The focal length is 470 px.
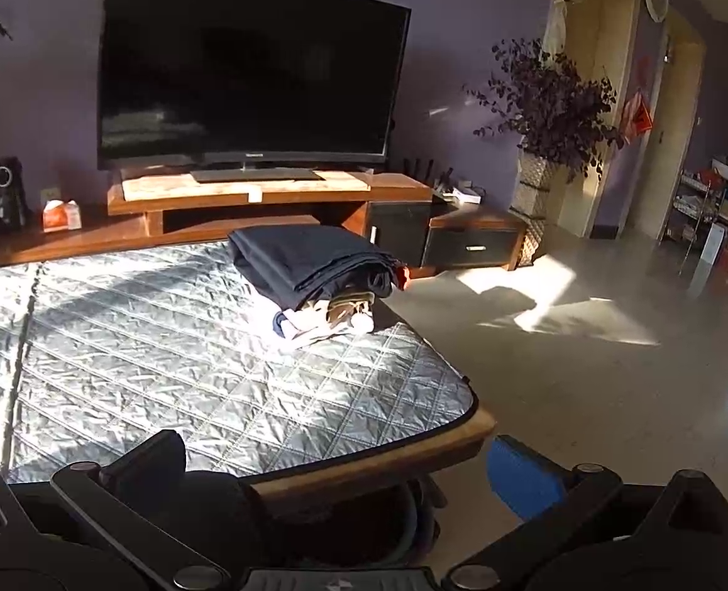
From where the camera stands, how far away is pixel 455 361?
4.917 feet

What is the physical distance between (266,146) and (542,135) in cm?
127.6

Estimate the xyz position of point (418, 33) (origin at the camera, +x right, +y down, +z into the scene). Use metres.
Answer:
(0.252, -1.170, 1.857)

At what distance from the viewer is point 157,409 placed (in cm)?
52.8

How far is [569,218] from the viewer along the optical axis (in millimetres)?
3194

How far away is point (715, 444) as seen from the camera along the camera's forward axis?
1288mm

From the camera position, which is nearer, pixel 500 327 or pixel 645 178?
pixel 500 327

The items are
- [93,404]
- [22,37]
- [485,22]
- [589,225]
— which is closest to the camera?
[93,404]

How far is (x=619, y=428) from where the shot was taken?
51.18 inches

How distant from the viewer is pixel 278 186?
1.52 meters

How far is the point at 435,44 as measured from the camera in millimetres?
1916

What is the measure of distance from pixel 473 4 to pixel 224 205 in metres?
1.53

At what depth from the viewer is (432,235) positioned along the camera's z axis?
6.307 ft

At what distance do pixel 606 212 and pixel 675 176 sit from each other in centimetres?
117.4

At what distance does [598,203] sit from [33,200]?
339.7 cm

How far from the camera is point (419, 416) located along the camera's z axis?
60.3cm

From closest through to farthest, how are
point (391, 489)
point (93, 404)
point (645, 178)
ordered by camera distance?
point (93, 404) → point (391, 489) → point (645, 178)

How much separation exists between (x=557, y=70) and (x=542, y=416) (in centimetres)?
166.4

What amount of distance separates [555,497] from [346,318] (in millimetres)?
627

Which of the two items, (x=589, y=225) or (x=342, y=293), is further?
(x=589, y=225)

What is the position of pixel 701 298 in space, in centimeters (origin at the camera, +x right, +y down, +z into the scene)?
(235.9, -2.8, 266.5)

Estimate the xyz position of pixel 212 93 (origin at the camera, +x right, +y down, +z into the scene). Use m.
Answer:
(-0.480, -0.663, 1.373)

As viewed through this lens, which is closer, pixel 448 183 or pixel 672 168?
pixel 448 183
